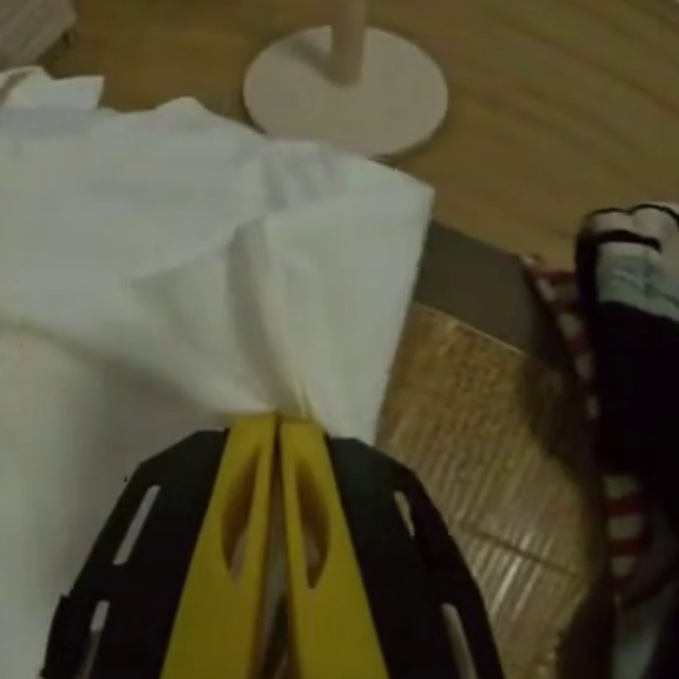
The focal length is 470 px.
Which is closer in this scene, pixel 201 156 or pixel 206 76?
pixel 201 156

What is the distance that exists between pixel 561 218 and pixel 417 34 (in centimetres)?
49.9

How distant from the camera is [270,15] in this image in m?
0.916

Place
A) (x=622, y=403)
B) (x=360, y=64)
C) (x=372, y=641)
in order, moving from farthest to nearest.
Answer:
1. (x=360, y=64)
2. (x=622, y=403)
3. (x=372, y=641)

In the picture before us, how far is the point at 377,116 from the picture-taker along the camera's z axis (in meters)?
0.785

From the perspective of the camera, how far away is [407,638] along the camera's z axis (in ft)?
0.202

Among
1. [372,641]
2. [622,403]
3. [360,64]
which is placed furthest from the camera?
[360,64]

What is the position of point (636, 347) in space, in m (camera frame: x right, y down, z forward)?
(0.110, -0.002, 0.156)

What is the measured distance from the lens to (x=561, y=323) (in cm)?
19.3

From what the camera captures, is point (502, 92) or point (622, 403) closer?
point (622, 403)

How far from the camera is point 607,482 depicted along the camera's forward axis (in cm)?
17.6

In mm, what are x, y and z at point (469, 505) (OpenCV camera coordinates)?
(52, 63, 172)

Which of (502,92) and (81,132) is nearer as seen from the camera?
(81,132)

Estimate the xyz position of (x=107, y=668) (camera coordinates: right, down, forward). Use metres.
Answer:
(-0.034, 0.047, 0.051)

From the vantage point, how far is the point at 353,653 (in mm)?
58

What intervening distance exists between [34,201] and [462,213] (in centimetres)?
68.5

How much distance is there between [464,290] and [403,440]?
7.0 centimetres

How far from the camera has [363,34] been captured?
69.4 cm

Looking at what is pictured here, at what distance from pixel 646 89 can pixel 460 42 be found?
1.515 ft

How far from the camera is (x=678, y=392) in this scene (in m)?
0.147

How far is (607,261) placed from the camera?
17.1 centimetres

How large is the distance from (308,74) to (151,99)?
0.306 m

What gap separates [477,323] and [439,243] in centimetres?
4.0
